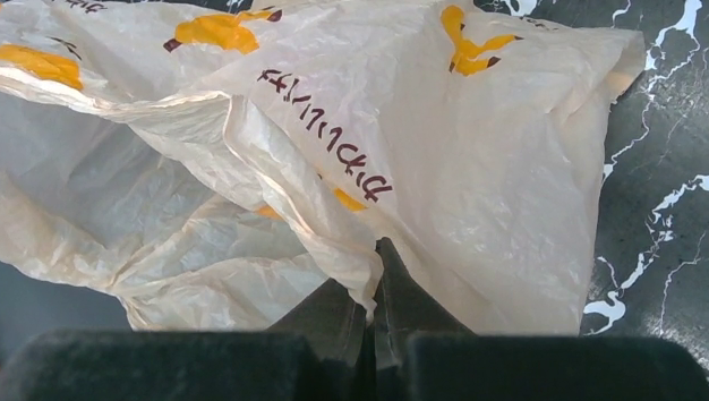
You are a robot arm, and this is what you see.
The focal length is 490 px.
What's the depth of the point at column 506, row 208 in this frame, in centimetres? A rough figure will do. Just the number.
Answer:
18
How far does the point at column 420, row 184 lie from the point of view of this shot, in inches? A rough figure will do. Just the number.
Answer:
7
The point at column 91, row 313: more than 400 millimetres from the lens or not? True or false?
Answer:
true
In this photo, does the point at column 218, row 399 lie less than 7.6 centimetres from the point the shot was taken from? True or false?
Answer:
true
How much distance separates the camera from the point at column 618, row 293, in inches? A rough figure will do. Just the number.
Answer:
12
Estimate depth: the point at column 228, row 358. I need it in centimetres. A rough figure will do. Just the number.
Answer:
3
